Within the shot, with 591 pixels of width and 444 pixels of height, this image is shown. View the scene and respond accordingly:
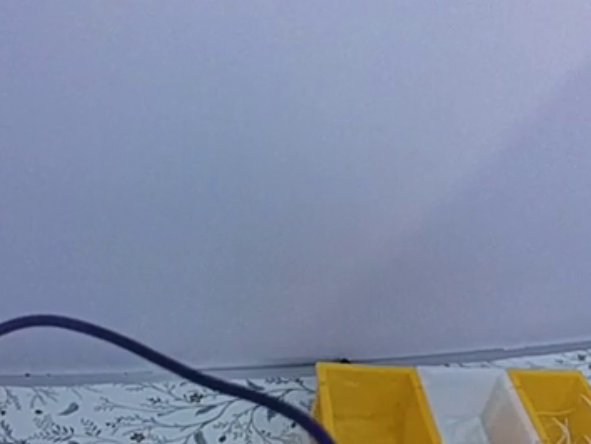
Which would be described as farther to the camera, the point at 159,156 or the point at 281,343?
the point at 281,343

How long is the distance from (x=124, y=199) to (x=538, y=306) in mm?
622

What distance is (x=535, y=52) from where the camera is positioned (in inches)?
23.86

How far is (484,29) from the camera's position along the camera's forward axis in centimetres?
57.9

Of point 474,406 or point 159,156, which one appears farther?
point 474,406

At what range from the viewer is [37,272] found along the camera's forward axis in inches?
23.46

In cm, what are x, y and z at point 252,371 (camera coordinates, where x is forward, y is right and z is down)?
(72.1, -5.6, 19.4)

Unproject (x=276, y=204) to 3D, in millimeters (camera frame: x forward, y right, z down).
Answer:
(628, -21, -19)

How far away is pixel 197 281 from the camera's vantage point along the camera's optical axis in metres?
0.652

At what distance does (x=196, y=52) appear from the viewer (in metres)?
0.527

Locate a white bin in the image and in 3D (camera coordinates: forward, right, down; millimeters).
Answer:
[474, 421], at (668, 229, 251)

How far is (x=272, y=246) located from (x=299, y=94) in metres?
0.180

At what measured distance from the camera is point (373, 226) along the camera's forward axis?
67.3 cm

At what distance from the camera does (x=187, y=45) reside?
1.711ft

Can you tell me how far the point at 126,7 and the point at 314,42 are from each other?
0.609 feet

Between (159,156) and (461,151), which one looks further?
(461,151)

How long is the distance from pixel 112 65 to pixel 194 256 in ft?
0.762

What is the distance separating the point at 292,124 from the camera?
0.586 metres
